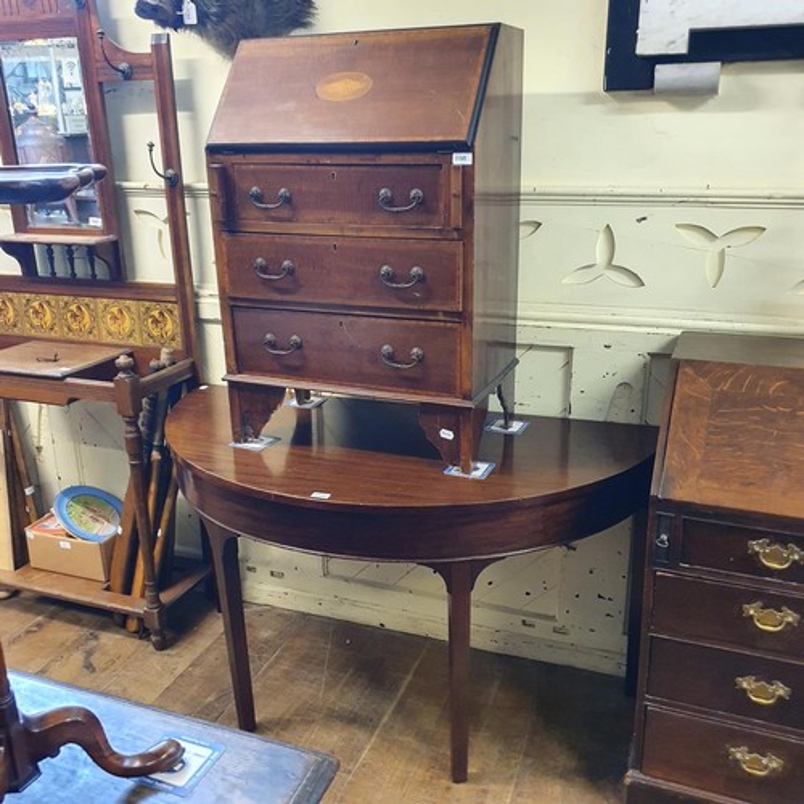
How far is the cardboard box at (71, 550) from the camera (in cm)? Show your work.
Opposite edges: (25, 536), (112, 553)
True span ~ 26.8 cm
Span in pixels = sqrt((112 - 25)**2 + (553 - 536)**2) = 89 px
Focal length ~ 810 px
Distance from the camera = focal length * true span / span in pixels = 810 * 26.8 / 89 = 243.9 cm
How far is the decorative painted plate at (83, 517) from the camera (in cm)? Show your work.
Opposite edges: (52, 511), (122, 511)
True span ~ 21.2 cm
Span in pixels = 122 - 52 = 70 px
Distance from the camera = focal length * true span / span in pixels = 810 * 21.2 / 70 = 245.3 cm
